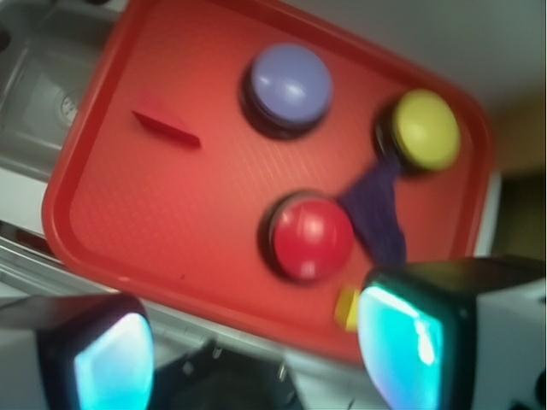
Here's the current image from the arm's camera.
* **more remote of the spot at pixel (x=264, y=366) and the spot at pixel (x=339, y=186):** spot at pixel (x=339, y=186)
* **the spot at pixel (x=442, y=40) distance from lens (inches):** 10.5
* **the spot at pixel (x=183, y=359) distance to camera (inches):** 9.0
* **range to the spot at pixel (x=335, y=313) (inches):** 10.6
